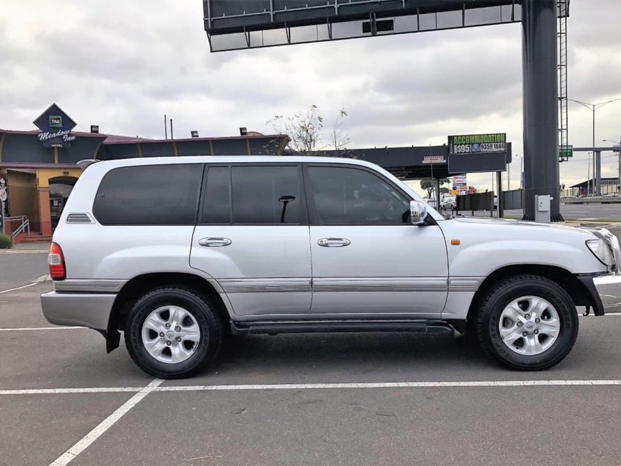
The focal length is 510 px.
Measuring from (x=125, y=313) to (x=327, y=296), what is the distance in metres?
1.95

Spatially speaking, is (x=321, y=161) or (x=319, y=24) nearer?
(x=321, y=161)

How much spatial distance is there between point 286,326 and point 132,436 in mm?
1586

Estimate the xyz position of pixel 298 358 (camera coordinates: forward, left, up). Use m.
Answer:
(5.32, 0.12, -1.31)

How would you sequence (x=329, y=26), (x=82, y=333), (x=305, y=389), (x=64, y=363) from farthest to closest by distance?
(x=329, y=26)
(x=82, y=333)
(x=64, y=363)
(x=305, y=389)

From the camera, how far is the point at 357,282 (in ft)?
15.0

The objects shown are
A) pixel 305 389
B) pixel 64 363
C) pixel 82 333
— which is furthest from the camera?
pixel 82 333

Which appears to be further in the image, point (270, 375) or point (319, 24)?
point (319, 24)

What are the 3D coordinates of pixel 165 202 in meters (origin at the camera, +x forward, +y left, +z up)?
(4.76, 1.35, 0.28)

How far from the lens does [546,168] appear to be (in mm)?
20112

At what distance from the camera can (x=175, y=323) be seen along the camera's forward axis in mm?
4695

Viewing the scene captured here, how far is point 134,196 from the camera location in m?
4.78

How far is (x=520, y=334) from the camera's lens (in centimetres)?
460

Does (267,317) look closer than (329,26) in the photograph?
Yes

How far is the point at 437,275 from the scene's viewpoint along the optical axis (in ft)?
15.0

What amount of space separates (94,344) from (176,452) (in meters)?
3.34

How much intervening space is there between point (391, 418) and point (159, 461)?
1.65 m

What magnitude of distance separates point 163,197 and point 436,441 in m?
3.13

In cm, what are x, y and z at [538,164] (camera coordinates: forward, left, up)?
(2013, -911, 273)

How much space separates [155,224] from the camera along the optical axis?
4695 millimetres

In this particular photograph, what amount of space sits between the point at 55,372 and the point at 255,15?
1662 centimetres

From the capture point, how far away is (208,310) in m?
4.64

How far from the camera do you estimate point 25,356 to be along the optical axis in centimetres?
577
